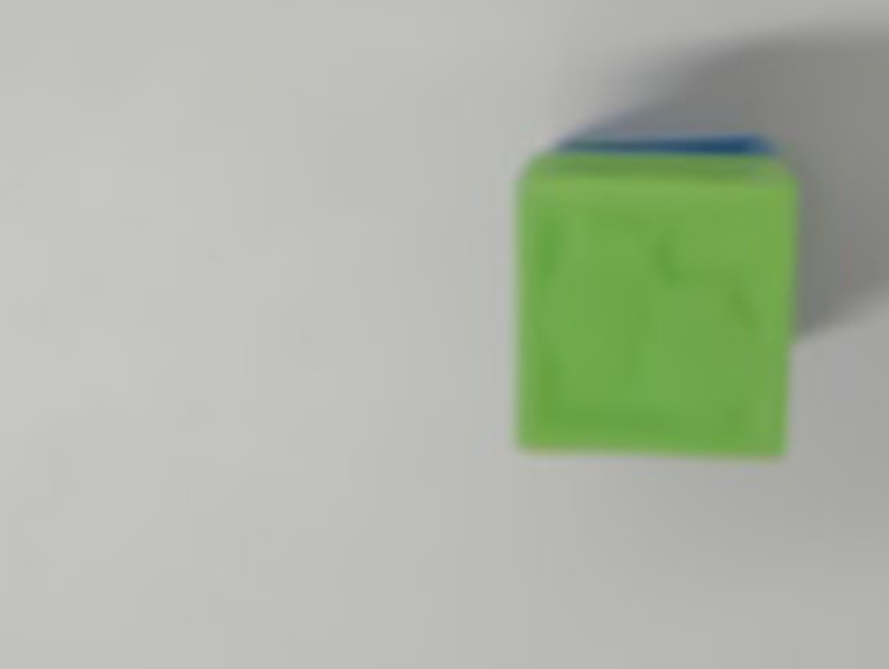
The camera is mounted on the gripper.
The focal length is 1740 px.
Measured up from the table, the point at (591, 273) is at 10 cm.
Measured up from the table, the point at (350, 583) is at 0 cm.
